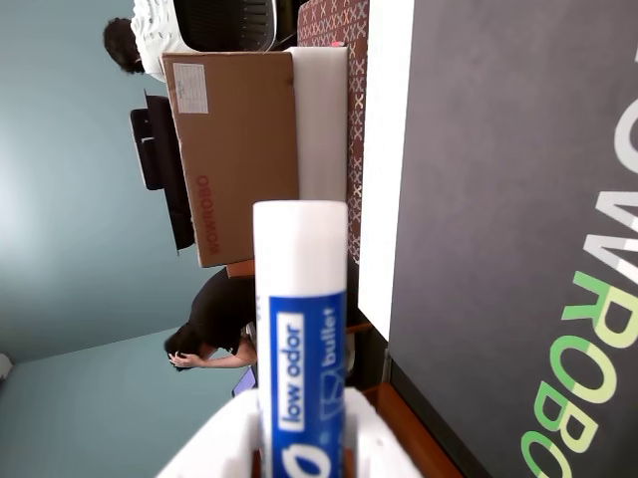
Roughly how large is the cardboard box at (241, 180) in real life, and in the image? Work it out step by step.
True span ≈ 37.1 cm
Endpoints: (227, 53), (250, 258)
Span in pixels = √((250 − 227)² + (258 − 53)²) = 206 px
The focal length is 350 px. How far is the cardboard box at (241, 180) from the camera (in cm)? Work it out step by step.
Distance = focal length × true span ÷ span in pixels = 350 × 37.1 ÷ 206 = 63.0 cm
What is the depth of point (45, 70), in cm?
214.8
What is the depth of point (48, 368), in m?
2.93
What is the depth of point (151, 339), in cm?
322.4
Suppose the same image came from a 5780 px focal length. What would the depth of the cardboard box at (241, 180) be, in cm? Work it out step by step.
Distance = focal length × true span ÷ span in pixels = 5780 × 37.1 ÷ 206 = 1041.0 cm
